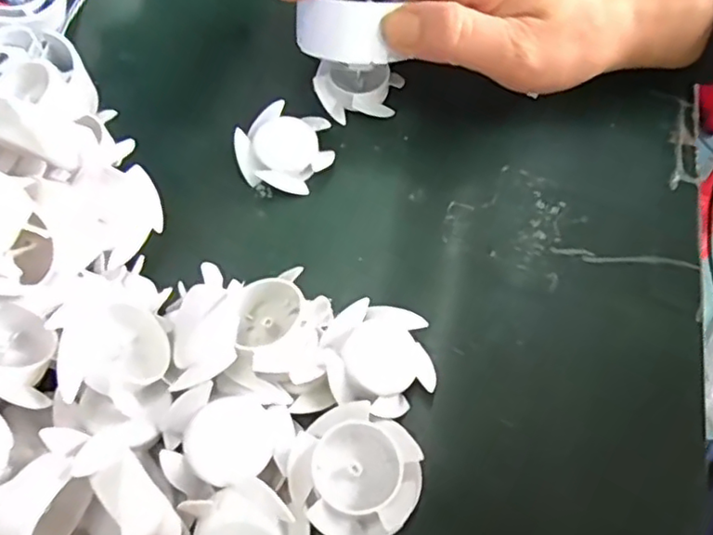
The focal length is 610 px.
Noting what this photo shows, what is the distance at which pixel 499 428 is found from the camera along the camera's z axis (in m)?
0.222

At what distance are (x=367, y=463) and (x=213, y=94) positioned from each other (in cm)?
18.4

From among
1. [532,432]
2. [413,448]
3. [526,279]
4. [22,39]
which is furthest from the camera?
[22,39]

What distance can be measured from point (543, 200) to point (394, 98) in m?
0.083

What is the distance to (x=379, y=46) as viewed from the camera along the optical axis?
247 millimetres

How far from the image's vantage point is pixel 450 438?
220 mm

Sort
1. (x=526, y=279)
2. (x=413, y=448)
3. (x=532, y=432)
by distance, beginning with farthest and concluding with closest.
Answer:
(x=526, y=279) → (x=532, y=432) → (x=413, y=448)

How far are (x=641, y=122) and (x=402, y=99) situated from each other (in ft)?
0.373

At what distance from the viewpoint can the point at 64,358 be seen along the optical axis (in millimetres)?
182

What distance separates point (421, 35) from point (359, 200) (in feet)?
0.235

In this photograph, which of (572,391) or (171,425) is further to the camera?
(572,391)

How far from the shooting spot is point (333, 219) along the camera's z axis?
10.28 inches

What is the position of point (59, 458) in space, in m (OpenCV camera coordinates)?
(-0.084, 0.054, 0.175)

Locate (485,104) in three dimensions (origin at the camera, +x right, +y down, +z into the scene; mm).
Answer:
(60, -76, 283)

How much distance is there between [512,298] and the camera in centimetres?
24.1

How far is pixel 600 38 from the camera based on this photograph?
0.244 metres

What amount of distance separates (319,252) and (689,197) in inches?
6.49

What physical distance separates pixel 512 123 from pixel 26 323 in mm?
212

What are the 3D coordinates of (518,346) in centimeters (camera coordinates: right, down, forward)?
(6.3, 3.1, 23.4)

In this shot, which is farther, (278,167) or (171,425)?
(278,167)

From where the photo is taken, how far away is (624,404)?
0.737 feet

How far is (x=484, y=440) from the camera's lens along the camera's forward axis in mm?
220

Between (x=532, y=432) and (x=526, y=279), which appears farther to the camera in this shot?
(x=526, y=279)
